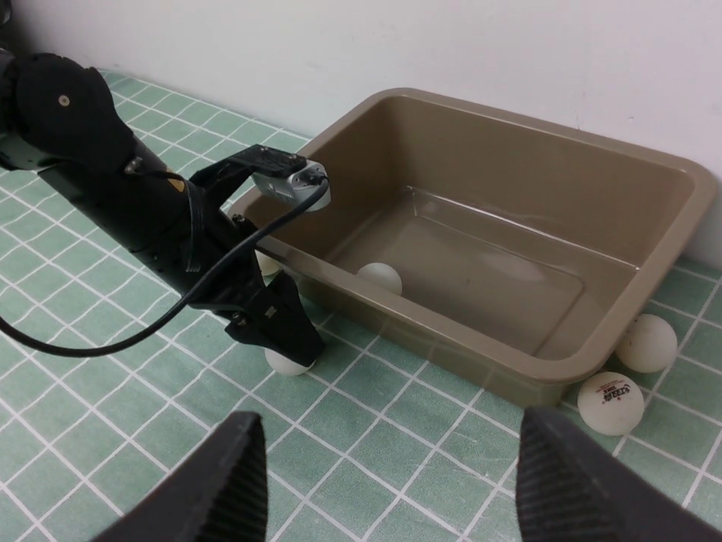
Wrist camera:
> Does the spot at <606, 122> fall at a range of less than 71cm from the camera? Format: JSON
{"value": true}
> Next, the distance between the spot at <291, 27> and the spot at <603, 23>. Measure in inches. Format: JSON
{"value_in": 12.7}
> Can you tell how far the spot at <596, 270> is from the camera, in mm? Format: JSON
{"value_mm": 552}
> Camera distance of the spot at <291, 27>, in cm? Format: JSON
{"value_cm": 68.3}
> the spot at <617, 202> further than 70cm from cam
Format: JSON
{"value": false}
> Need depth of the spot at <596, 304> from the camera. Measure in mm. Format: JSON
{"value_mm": 526}
